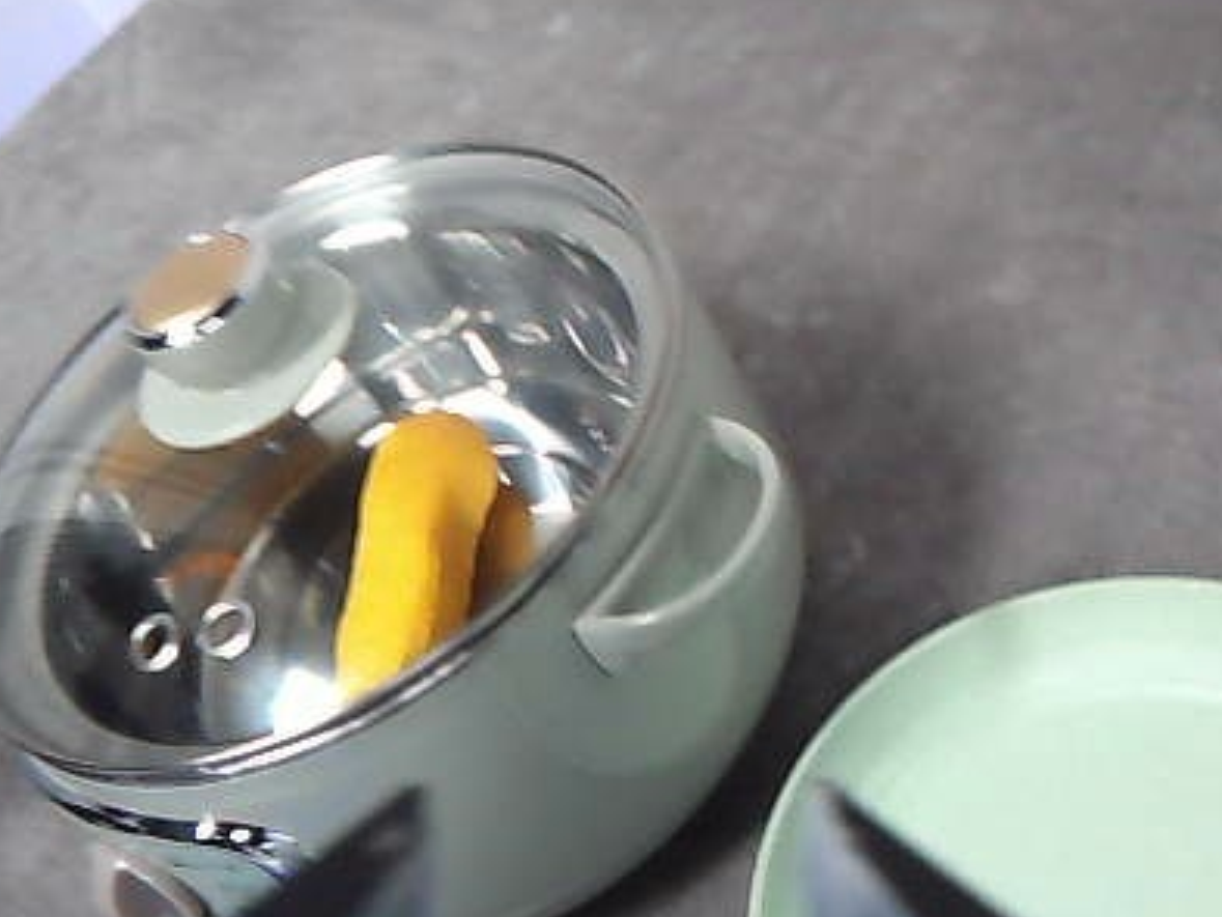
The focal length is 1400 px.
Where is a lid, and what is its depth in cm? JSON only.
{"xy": [150, 570], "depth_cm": 47.9}
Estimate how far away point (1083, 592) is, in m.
0.413
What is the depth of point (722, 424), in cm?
38.1
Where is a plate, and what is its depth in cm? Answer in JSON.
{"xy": [1208, 784], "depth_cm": 38.6}
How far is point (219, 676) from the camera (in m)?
0.467
